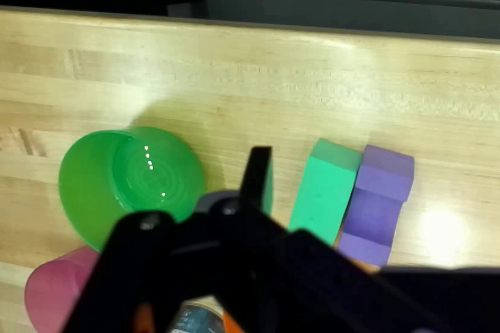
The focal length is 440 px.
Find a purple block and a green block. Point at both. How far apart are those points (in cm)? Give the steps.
Purple block: at (378, 188), depth ≈ 30.6 cm
Green block: at (322, 194), depth ≈ 31.3 cm
Difference in the image plane ≈ 3.9 cm
Depth difference = 31.3 - 30.6 = 0.7 cm
Total distance = √(difference in the image plane² + depth difference²) = √(3.9² + 0.7²) = 4.0 cm
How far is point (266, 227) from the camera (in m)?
0.10
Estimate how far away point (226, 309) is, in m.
0.11
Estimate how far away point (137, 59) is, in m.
0.37
